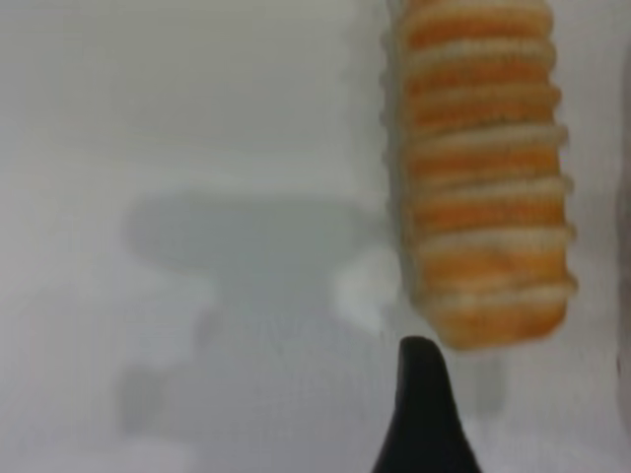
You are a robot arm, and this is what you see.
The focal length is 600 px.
**Question:** How far from the loaf at [484, 168] is the point at [152, 348]? Measure in inches. Round it.
**Answer:** 6

**Question:** Please report the distance between the lens and the loaf at [484, 168]. Measure in inches. Round it.
**Answer:** 9

**Question:** Camera distance of the point at [226, 346]? Measure in inches. Round it.
**Answer:** 9

**Question:** Calculate the distance from the point at [393, 384] to the point at [390, 105]. Measure in inches. Round it.
**Answer:** 7

